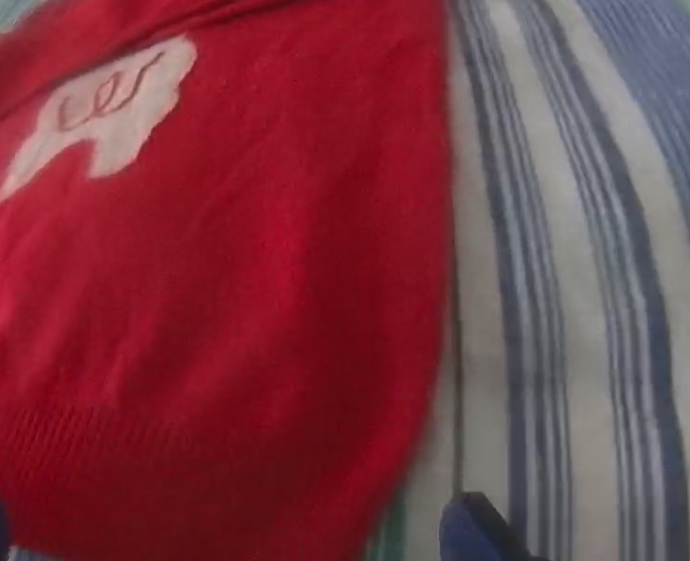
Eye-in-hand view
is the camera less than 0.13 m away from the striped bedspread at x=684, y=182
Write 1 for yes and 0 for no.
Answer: 0
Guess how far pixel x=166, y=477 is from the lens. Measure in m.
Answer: 0.146 m
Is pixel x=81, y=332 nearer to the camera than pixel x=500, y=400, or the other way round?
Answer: Pixel x=500, y=400
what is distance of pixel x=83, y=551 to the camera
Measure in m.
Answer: 0.139 m
